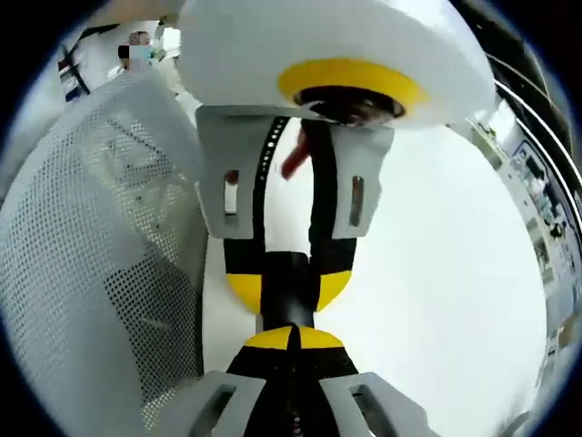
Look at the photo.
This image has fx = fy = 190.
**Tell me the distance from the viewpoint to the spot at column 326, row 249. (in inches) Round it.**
Around 5 inches

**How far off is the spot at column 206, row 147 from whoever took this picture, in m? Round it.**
Around 0.08 metres

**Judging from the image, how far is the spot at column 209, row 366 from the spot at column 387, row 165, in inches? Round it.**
Around 14 inches

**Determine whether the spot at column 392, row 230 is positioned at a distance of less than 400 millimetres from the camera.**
Yes

